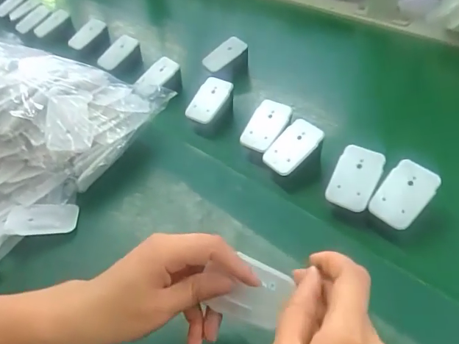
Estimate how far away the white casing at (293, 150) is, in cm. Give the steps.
Opposite edges: (314, 125), (272, 169)
Real size ≈ 6.9 cm
Apparent size = √((314 − 272)² + (169 − 125)²) = 61 px
Focal length ≈ 430 px
Distance = focal length × real size / apparent size = 430 × 6.9 / 61 = 48.6 cm
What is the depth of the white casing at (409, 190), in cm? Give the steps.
Opposite edges: (423, 167), (384, 222)
Real size ≈ 6.7 cm
Apparent size = √((423 − 384)² + (222 − 167)²) = 67 px
Distance = focal length × real size / apparent size = 430 × 6.7 / 67 = 43.0 cm
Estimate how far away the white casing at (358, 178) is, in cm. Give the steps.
Opposite edges: (367, 149), (342, 208)
Real size ≈ 6.7 cm
Apparent size = √((367 − 342)² + (208 − 149)²) = 64 px
Distance = focal length × real size / apparent size = 430 × 6.7 / 64 = 45.0 cm
